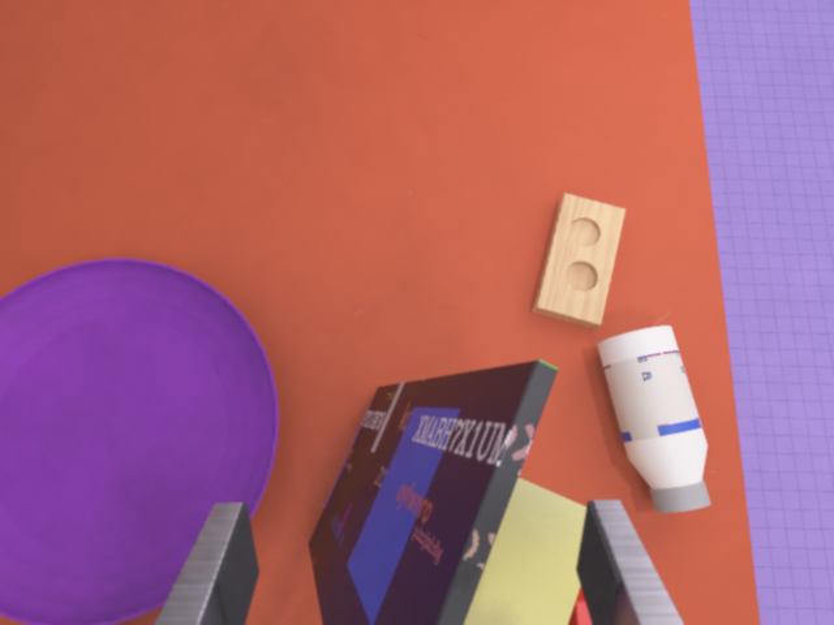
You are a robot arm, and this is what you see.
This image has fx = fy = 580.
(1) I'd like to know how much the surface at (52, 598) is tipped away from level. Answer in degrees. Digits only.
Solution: 22
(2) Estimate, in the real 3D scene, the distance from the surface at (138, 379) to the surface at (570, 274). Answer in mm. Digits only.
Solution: 289
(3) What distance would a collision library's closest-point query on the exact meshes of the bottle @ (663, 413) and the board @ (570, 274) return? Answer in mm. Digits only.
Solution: 12
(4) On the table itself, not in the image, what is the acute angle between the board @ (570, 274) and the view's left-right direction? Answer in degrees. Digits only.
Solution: 74
